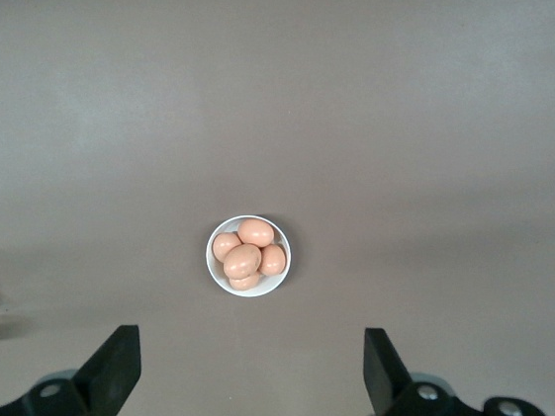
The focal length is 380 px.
(1) If you measured straight from the brown egg @ (241, 262) to the white bowl @ (268, 284) with a ruler, what would you get? Roughly is fine.
Solution: Estimated: 64 mm.
(2) How wide should I open the fingers to get around the brown egg @ (241, 262)? Roughly is fine.
Solution: Around 48 mm across.
